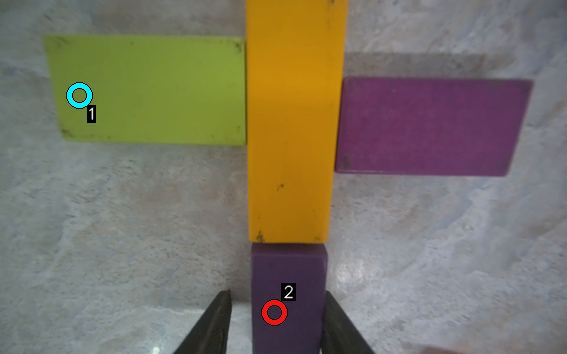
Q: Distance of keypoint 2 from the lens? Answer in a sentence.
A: The camera is separated from keypoint 2 by 0.08 m.
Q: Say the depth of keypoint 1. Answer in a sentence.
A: The camera sees keypoint 1 at a depth of 0.06 m.
